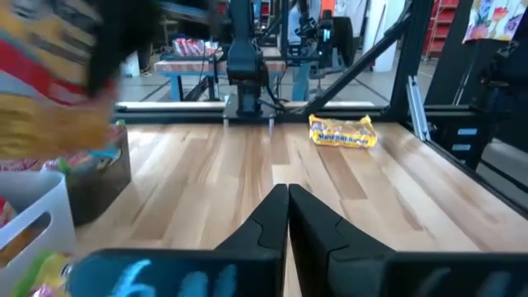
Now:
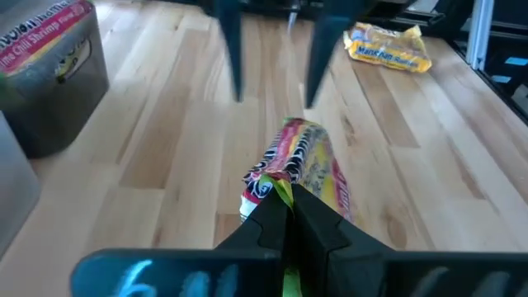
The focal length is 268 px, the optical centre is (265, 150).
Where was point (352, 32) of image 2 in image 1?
[312, 125]
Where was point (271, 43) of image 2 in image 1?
[253, 141]
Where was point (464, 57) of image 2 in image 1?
[414, 133]
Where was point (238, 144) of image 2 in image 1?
[220, 208]
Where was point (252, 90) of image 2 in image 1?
[235, 173]
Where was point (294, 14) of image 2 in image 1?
[272, 120]
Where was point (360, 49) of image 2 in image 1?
[320, 136]
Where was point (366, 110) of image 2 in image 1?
[325, 177]
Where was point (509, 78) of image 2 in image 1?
[469, 146]
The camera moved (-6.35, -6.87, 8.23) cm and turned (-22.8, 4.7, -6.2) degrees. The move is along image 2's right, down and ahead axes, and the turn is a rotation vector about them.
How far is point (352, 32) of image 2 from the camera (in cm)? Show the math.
In image 1: (312, 125)
Lens distortion: small
With the camera's turn undone = (312, 125) rotated by (22.8, -4.7, 6.2) degrees = (303, 13)
Disparity in x = 303 − 352 = -49 px
Pixels from centre = 303 − 265 = 38 px
Depth = (focal length × move right − pixels from centre × move ahead) ÷ disparity = (268 × (-6.35) − 38 × 8.23) ÷ (-49) = (-1701.8 − 312.74) ÷ (-49) = -2014.54 ÷ (-49) = 41.1 cm
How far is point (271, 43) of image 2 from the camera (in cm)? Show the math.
In image 1: (253, 141)
Lens distortion: small
With the camera's turn undone = (253, 141) rotated by (22.8, -4.7, 6.2) degrees = (236, 24)
Disparity in x = 236 − 271 = -35 px
Pixels from centre = 236 − 265 = -29 px
Depth = (focal length × move right − pixels from centre × move ahead) ÷ disparity = (268 × (-6.35) − (-29) × 8.23) ÷ (-35) = (-1701.8 − (-238.67)) ÷ (-35) = -1463.13 ÷ (-35) = 41.8 cm
